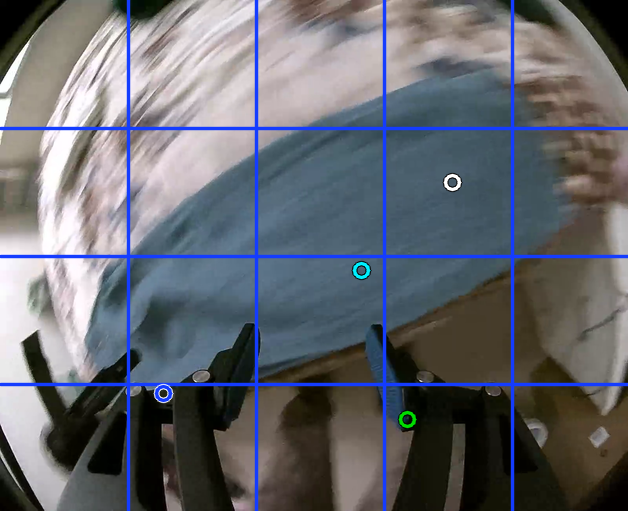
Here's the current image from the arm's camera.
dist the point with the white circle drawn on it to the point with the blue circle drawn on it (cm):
22.9
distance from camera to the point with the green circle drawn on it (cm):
6.2
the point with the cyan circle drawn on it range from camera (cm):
19.1
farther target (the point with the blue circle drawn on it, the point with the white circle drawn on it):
point with the white circle drawn on it
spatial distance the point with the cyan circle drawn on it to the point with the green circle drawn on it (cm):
13.7
